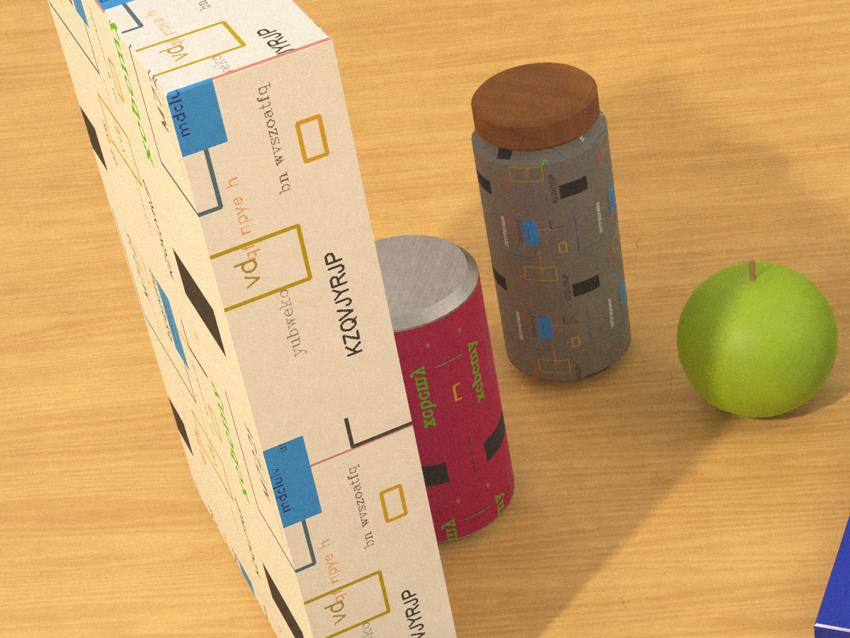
Where along the depth axis is the spot at 633,343, counting from the camera?
A. 191 cm B. 88 cm
B.
Where along the depth axis is the jar at 551,220, counting from the camera?
A. 80 cm B. 163 cm
A.
Where along the depth axis is the spot at 425,471, counting from the camera?
A. 76 cm B. 43 cm
A.
Where along the depth axis is the spot at 538,335, counting from the camera?
A. 84 cm B. 832 cm C. 388 cm D. 181 cm
A.
Where along the depth axis is the spot at 540,288, counting from the camera?
A. 83 cm B. 32 cm C. 51 cm D. 134 cm
A.
